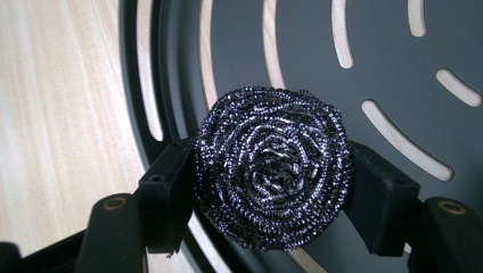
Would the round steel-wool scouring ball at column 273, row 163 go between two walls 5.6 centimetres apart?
Yes.
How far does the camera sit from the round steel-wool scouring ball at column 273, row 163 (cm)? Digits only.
6.5
